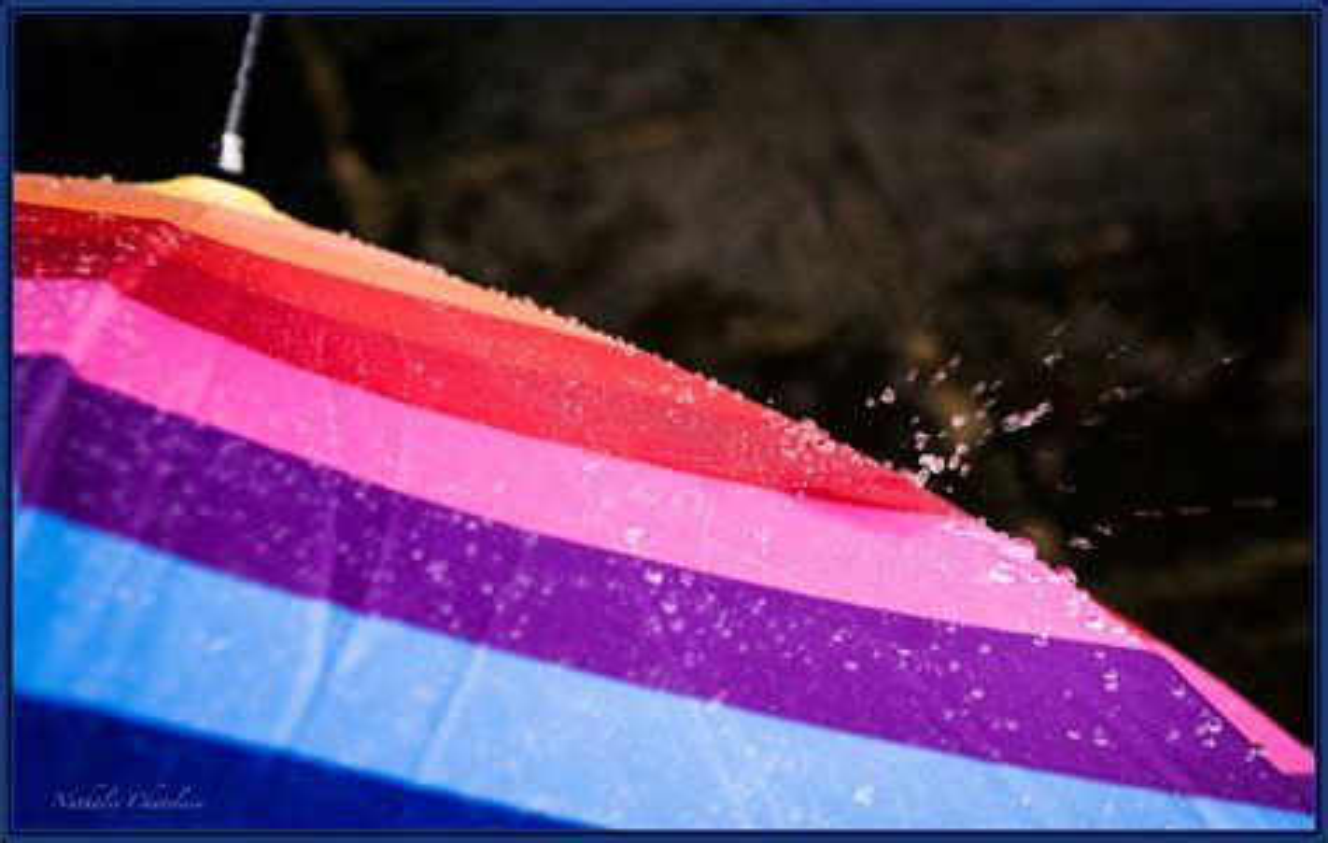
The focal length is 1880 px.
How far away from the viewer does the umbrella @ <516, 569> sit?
Roughly 81.5cm
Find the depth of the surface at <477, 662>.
Roughly 78.5cm
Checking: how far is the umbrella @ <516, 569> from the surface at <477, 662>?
Roughly 5.0cm
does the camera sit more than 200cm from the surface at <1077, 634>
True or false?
False
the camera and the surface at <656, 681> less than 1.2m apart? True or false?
True
